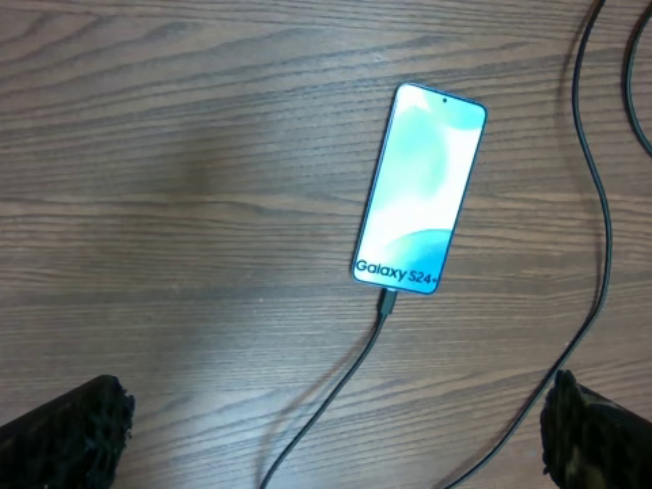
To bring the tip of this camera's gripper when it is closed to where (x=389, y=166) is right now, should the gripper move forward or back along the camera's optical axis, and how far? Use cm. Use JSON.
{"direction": "forward", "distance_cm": 24.4}

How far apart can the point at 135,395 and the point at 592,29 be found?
47.4cm

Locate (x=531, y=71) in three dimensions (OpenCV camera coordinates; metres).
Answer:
(0.165, -0.139, 0.346)

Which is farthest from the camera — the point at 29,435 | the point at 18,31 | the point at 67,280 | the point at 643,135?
the point at 643,135

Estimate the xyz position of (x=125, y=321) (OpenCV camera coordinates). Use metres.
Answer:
(-0.155, 0.059, 0.346)

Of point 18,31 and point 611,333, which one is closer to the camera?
point 18,31

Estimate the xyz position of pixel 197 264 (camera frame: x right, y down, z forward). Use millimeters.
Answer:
(-99, 15, 344)

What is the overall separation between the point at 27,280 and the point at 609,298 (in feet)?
1.61

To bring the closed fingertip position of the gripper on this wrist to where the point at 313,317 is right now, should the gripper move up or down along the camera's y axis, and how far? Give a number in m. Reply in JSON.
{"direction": "down", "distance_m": 0.026}

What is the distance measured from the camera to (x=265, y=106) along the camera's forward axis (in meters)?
0.33

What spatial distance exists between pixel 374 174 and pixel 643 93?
245 millimetres

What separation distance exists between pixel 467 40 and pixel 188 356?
332mm

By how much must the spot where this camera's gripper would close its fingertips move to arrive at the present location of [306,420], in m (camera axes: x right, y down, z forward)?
(-0.020, 0.120, 0.291)

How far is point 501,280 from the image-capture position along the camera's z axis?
1.258 ft

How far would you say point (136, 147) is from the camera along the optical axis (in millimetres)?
320

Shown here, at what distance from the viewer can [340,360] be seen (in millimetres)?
379

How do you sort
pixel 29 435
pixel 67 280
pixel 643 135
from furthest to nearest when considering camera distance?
1. pixel 643 135
2. pixel 67 280
3. pixel 29 435

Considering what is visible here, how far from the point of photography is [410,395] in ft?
1.30

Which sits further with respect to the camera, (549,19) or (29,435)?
(549,19)

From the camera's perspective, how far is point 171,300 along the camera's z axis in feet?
1.14

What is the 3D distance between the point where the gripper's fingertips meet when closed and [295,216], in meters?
0.26

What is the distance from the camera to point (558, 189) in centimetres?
37.2

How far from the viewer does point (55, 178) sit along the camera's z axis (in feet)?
1.04

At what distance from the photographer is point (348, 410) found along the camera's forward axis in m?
0.39

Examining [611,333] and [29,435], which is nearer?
[29,435]

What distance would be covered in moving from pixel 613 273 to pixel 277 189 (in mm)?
317

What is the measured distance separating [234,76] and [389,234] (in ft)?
0.54
